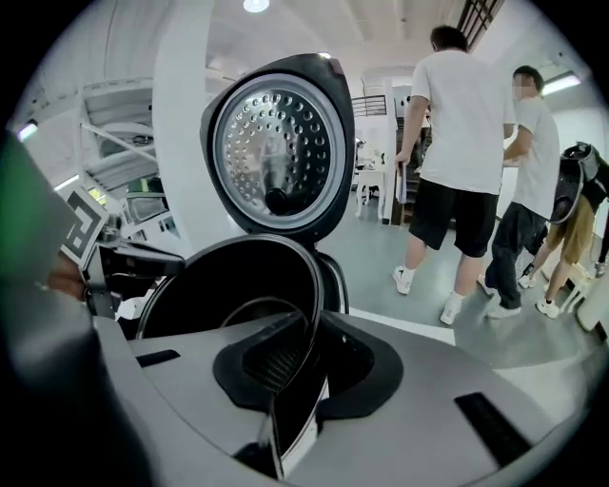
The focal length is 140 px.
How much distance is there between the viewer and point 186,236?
2.008 feet

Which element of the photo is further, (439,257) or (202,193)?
(439,257)

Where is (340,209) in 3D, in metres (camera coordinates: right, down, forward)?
(0.037, -0.042, 0.181)

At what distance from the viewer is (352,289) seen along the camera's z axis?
3.840 ft

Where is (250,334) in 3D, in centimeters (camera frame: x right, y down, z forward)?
(-3.4, 5.2, 6.9)

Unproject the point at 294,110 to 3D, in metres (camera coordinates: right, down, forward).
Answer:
(-0.021, -0.163, 0.140)

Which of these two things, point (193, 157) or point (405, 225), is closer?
point (193, 157)

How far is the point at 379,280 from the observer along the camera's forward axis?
1.209 metres

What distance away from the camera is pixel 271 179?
0.208 metres

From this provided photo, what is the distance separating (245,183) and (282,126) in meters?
0.115

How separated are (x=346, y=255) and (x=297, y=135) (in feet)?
4.962

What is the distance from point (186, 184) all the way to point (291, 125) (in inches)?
28.08

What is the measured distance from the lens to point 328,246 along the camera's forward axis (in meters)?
1.779

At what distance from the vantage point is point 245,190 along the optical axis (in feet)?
0.781

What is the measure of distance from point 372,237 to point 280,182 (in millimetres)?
1835

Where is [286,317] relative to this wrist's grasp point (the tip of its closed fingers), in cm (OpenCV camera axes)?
(-1.0, -0.1, -1.4)

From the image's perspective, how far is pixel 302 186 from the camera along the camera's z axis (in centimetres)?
19.9

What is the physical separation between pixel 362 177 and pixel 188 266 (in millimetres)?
2433

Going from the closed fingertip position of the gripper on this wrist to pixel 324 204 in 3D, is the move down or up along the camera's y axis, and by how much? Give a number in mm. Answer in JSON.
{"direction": "up", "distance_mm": 106}

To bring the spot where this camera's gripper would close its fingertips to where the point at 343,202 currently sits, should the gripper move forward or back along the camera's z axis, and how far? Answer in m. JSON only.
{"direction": "forward", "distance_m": 0.069}

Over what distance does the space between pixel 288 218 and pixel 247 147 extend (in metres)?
0.132

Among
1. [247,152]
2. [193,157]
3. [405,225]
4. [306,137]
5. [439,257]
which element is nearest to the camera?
[306,137]

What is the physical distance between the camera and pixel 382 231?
1.908 m

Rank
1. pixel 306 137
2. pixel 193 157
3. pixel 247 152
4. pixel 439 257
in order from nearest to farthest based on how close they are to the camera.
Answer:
1. pixel 306 137
2. pixel 247 152
3. pixel 193 157
4. pixel 439 257

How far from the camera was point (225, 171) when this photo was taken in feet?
0.736

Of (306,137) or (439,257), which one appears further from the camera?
(439,257)

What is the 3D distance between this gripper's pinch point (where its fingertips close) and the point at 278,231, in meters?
0.165
